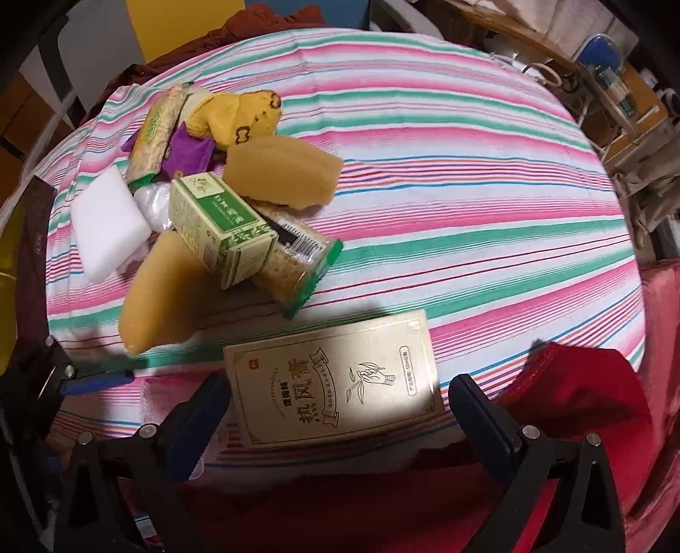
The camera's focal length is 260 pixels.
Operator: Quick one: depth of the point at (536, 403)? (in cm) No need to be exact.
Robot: 14
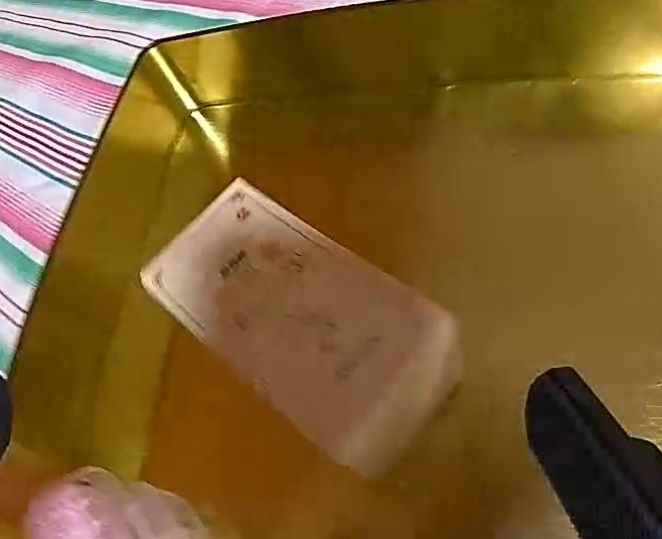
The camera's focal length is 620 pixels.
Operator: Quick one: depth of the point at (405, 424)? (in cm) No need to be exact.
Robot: 19
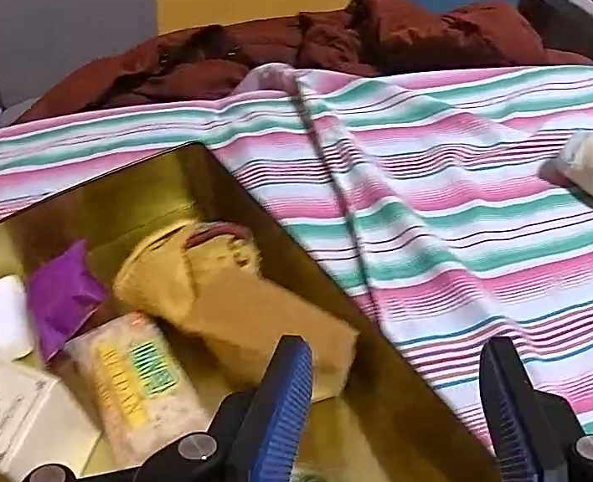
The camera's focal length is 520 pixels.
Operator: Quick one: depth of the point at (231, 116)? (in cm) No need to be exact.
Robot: 45
